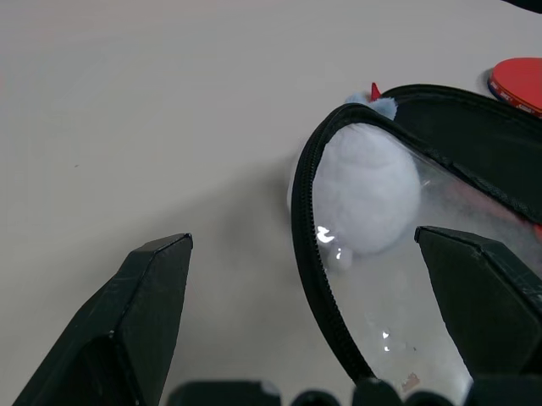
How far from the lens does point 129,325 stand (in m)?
0.060

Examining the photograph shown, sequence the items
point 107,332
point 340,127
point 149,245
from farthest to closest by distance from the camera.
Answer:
point 340,127, point 149,245, point 107,332

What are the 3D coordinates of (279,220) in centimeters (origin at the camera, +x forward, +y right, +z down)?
(20.4, 0.5, 0.9)

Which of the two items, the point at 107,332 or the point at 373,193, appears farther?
the point at 373,193

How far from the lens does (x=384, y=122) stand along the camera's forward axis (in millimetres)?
169

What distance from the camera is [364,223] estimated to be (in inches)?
6.15

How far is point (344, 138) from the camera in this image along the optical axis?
15.6 centimetres

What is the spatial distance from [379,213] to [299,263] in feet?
0.235

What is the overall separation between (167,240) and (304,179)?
0.163 ft

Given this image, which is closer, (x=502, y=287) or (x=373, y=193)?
(x=502, y=287)

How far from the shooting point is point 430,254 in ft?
0.320

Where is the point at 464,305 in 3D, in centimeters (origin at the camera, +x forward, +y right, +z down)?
(8.0, 4.7, 2.5)

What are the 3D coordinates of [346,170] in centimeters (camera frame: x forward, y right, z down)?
(15.4, 3.6, -1.6)

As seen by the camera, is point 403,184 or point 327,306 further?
point 403,184

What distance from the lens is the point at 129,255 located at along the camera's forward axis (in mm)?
76

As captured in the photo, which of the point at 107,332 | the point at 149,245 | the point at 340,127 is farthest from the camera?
the point at 340,127

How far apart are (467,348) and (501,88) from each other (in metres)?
0.326

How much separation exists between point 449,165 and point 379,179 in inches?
2.84

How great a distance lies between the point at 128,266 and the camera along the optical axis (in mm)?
71

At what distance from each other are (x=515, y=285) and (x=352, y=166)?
0.097m

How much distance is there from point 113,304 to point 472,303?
0.256 feet

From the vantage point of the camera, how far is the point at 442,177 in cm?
20.0

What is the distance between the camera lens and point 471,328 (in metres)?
0.077
